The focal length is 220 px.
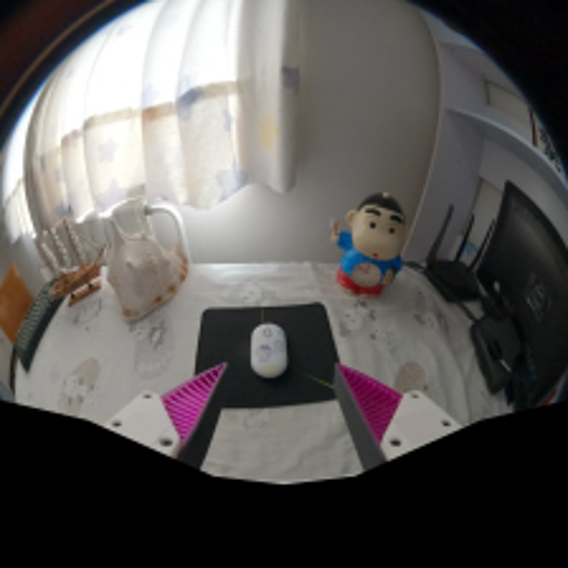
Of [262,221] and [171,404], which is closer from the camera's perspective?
[171,404]

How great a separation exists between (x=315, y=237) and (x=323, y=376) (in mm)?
563

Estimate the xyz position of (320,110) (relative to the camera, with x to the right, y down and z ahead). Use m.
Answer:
(0.106, -0.504, 0.493)

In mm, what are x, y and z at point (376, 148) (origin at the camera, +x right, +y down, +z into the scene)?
(294, -429, 566)

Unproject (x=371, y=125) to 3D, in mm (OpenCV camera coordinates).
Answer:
(269, -486, 513)

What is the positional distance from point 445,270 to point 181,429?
70.2 centimetres

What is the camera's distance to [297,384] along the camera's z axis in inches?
13.23

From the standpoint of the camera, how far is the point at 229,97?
39.7 centimetres

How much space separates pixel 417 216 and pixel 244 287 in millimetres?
654

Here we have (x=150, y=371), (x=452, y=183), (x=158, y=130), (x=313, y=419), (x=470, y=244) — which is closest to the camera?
(x=313, y=419)

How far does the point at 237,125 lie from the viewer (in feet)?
1.570

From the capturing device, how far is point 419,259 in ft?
2.648

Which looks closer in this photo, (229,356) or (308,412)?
(308,412)

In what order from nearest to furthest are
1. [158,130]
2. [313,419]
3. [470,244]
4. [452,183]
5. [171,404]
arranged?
[171,404], [313,419], [158,130], [452,183], [470,244]

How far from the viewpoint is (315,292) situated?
1.588 ft

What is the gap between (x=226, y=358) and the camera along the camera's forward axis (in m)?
0.360

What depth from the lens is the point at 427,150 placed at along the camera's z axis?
536mm

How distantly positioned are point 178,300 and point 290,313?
0.244 m

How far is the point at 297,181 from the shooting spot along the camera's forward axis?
0.659 meters

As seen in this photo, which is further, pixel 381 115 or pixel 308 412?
pixel 381 115

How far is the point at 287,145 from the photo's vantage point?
48.3 cm

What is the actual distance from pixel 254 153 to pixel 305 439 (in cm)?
67.3

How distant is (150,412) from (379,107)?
797 millimetres
